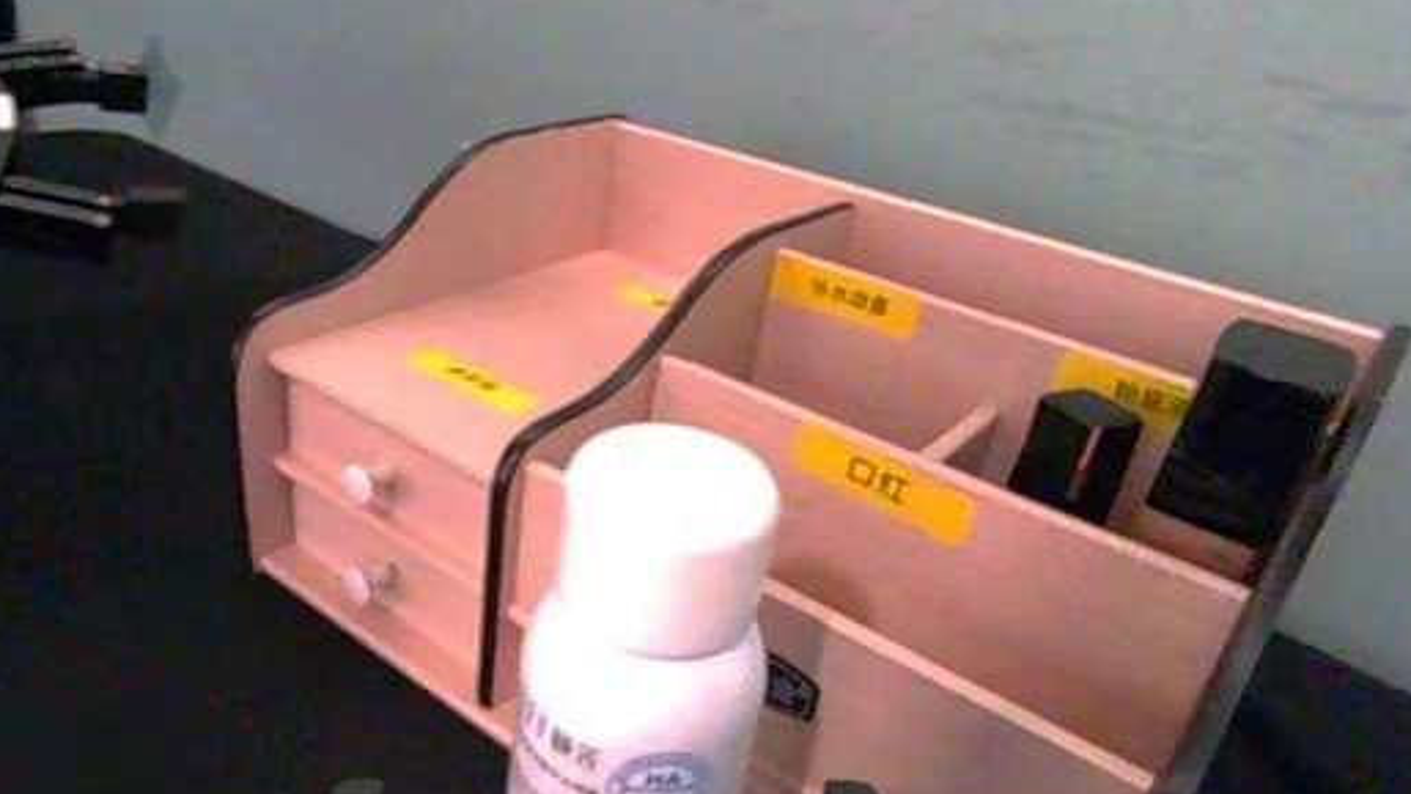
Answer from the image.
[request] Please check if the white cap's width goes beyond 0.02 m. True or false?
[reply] True
